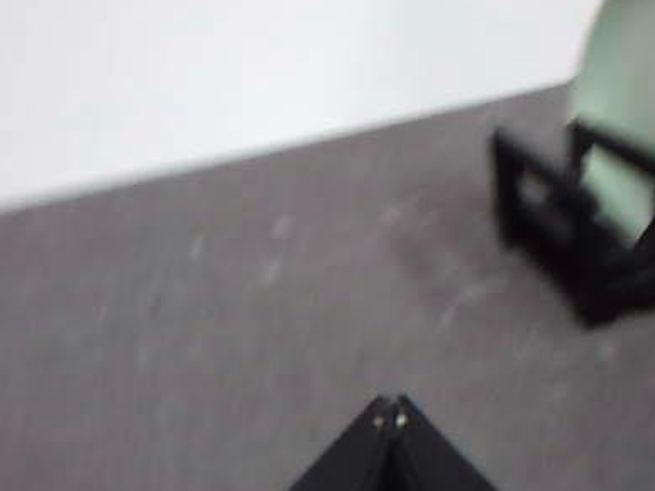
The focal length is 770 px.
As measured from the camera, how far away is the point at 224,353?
435 mm

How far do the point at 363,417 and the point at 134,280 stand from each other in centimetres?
43.9

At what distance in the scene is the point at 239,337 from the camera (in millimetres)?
447

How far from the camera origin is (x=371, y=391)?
14.86 inches

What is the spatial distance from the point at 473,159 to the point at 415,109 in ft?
0.513

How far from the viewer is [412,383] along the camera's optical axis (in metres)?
0.377

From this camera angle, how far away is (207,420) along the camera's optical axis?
0.381 meters

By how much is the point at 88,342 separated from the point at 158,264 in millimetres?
98

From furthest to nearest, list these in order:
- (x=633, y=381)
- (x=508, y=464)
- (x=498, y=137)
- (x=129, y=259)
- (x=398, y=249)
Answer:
(x=129, y=259), (x=398, y=249), (x=498, y=137), (x=633, y=381), (x=508, y=464)

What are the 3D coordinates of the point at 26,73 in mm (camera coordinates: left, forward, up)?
(257, 692, 147)

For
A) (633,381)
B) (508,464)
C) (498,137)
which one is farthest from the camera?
(498,137)

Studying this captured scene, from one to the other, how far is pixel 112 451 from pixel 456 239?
0.833 ft

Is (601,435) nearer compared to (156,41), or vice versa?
(601,435)

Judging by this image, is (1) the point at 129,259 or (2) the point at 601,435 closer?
(2) the point at 601,435

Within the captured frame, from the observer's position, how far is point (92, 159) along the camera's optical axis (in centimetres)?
72.9

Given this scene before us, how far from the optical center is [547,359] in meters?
0.374

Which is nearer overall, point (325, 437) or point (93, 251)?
point (325, 437)

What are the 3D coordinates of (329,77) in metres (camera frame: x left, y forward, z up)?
(-0.002, 0.744, 0.161)

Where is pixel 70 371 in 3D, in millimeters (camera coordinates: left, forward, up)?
(144, 446, -71)

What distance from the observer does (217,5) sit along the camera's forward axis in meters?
0.701

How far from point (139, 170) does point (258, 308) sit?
31.9 cm

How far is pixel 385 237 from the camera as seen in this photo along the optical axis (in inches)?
20.92
